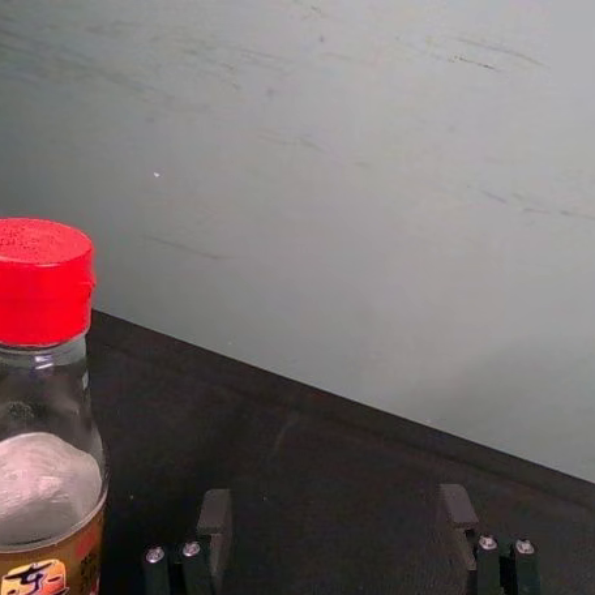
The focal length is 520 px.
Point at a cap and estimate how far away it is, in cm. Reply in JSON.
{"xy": [26, 268], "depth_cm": 12.0}
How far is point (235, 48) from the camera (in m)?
0.597
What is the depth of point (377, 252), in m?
0.657
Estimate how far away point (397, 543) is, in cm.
29.4
